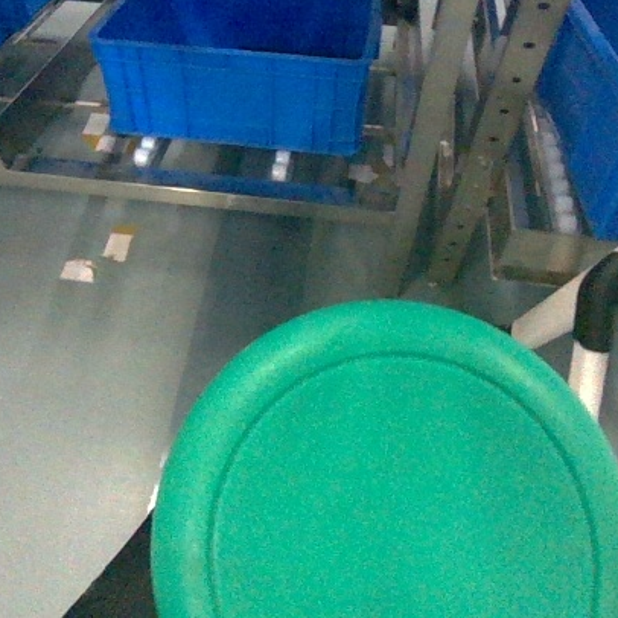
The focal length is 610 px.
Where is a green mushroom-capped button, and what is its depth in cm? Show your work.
Position in the image: (396, 474)
Endpoints: (168, 458), (615, 458)
Size in the image = 615 - 168 = 447 px
Actual size: about 5.0 cm
Depth = focal length * actual size / size in the image = 610 * 5.0 / 447 = 6.8 cm
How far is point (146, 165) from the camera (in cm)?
98.4
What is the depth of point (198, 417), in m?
0.07
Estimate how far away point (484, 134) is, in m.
0.81
